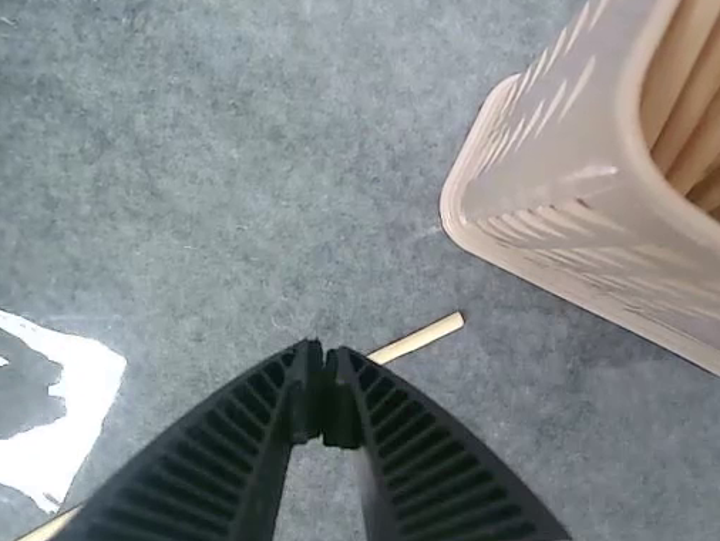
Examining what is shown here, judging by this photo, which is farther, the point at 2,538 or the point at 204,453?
the point at 2,538

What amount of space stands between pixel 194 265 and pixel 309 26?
0.10 meters

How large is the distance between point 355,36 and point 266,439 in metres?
0.18

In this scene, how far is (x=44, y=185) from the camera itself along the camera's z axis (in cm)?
24.4

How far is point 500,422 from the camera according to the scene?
0.808ft

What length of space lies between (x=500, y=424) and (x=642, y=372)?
0.06 metres

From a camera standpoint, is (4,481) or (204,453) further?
(4,481)

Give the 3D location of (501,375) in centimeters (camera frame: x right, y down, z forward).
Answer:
(5.4, 4.0, 24.6)

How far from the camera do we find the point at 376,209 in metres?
0.25

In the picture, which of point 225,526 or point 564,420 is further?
point 564,420

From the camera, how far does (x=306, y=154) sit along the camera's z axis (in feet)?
0.81

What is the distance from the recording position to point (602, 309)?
243 millimetres

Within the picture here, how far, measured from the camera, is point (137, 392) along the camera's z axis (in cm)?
24.5

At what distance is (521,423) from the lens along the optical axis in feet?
0.81

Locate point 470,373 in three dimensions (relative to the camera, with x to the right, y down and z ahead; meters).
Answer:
(0.042, 0.040, 0.246)

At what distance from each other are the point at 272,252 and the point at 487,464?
16.2 cm

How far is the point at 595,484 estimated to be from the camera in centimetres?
24.6

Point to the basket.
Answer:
(588, 222)
